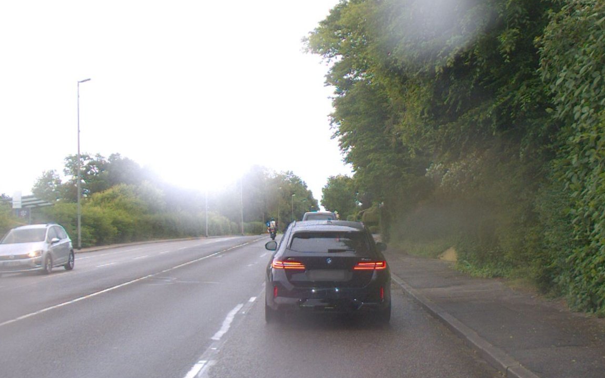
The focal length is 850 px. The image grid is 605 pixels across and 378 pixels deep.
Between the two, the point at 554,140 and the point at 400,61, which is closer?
the point at 554,140

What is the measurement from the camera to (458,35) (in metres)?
12.9

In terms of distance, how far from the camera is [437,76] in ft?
43.8

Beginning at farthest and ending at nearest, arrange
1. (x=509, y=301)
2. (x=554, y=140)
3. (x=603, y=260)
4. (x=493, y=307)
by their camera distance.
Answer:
(x=509, y=301) → (x=493, y=307) → (x=554, y=140) → (x=603, y=260)

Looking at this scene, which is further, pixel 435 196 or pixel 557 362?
pixel 435 196

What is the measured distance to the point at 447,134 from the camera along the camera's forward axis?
13.7 meters

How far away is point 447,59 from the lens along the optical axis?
12.8 m

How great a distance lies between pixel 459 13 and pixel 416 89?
1.39 m

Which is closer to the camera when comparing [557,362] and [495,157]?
[557,362]

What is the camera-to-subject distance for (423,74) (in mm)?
14168

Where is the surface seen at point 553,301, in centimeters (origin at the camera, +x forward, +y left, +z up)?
(1377, -412, -177)

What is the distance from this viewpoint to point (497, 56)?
42.8 ft

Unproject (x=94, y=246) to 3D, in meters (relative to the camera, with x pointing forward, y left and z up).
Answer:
(57.39, 13.85, -3.63)

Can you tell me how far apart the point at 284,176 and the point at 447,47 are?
11.1 ft

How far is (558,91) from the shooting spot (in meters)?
11.4

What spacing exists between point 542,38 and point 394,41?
11.7 feet

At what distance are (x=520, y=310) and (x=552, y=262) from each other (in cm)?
149

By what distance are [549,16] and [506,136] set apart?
7.43 feet

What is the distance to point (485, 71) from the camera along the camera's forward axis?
1287 centimetres

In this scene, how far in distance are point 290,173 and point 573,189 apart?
4.11m

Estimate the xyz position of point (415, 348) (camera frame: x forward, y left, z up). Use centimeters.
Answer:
(1024, -137, -185)

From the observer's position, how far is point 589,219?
445 inches

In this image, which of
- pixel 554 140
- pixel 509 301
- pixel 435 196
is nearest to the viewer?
pixel 554 140
